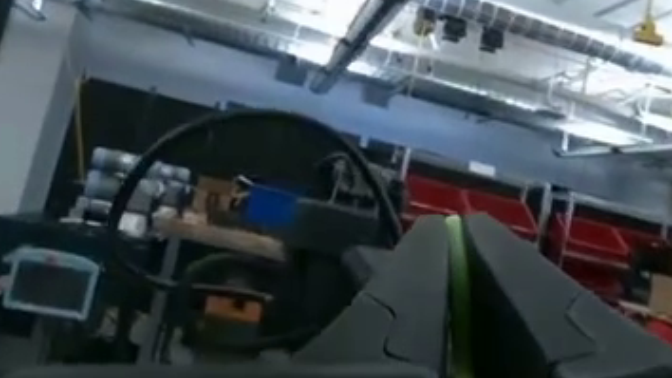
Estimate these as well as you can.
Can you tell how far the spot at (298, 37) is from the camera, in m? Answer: Approx. 4.870m
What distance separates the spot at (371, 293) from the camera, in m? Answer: Approx. 0.076m
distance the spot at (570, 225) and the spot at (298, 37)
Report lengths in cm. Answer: Approx. 255.4cm
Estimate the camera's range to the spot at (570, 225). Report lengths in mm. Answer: Approx. 4462mm
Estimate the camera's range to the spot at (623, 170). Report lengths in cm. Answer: Approx. 491.2cm
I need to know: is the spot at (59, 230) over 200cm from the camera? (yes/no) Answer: Yes
